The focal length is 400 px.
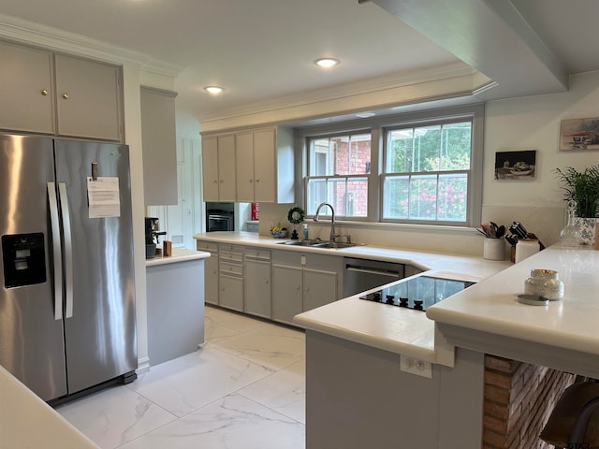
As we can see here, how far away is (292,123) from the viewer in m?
4.39

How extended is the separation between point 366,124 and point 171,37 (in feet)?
6.86

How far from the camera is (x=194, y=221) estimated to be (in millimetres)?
6770

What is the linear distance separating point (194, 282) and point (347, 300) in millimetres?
1874

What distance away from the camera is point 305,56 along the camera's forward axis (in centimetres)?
297

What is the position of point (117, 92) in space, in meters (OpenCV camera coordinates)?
(-1.30, -0.94, 2.82)

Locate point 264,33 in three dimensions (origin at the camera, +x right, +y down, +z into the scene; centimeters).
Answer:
(-23, -123, 254)

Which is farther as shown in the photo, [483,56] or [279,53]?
[279,53]

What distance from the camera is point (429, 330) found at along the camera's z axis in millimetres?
1509

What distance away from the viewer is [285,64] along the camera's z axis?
3154 millimetres

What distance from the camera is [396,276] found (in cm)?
324

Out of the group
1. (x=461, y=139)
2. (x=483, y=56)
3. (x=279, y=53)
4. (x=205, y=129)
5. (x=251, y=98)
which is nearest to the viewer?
(x=483, y=56)

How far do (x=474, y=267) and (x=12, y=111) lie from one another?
3148 millimetres

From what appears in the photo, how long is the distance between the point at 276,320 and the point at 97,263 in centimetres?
205

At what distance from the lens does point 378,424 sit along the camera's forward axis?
152 centimetres

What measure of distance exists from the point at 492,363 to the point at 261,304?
3.28m

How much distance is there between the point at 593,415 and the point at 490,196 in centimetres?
226

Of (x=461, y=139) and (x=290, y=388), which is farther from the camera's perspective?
(x=461, y=139)

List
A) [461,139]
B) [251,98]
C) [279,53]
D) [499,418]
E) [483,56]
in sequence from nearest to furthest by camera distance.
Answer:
[499,418]
[483,56]
[279,53]
[461,139]
[251,98]

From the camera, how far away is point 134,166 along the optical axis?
2.93 m

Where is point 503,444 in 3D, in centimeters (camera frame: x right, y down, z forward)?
(63, 68, 123)

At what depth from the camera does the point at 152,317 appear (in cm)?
317

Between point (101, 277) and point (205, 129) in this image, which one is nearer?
point (101, 277)
